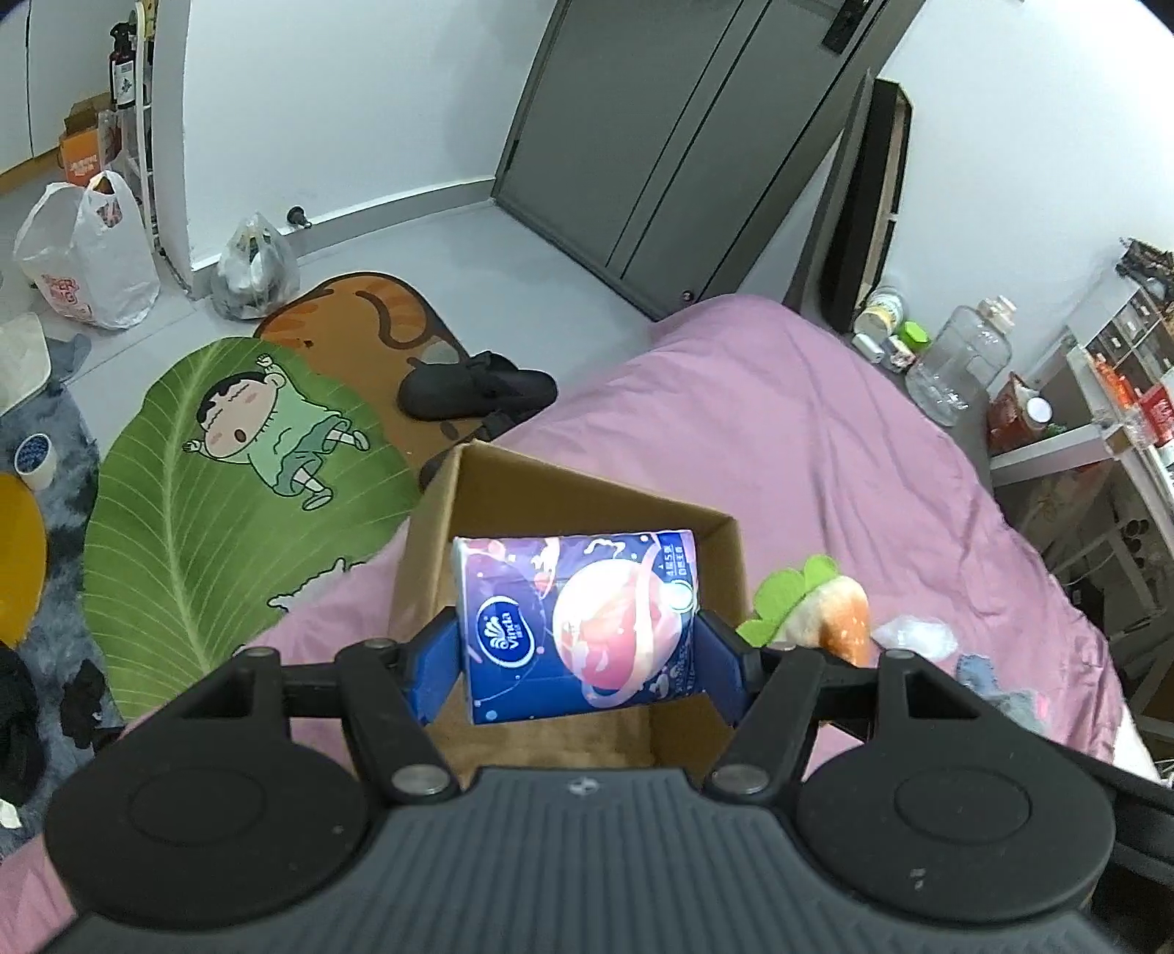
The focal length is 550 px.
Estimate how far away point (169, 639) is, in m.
0.561
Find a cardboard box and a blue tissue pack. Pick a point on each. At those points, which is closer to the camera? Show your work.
Cardboard box: at (486, 492), depth ≈ 26.8 cm
Blue tissue pack: at (569, 624), depth ≈ 13.6 cm
Comparison: 13.6 < 26.8
Closer: blue tissue pack
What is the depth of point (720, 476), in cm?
42.6
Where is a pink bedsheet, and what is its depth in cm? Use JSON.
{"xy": [752, 415], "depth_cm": 47.5}
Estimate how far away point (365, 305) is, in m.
1.012
